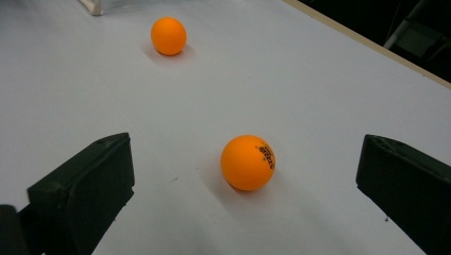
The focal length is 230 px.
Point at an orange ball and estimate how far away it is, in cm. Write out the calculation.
Location: (248, 157)
Opposite edges: (220, 163), (274, 163)
Apparent size = 274 - 220 = 54 px
Actual size ≈ 3.8 cm
Depth = focal length * actual size / apparent size = 230 * 3.8 / 54 = 16.2 cm
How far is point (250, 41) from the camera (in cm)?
32.1
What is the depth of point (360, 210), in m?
0.183
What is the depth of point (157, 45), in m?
0.253
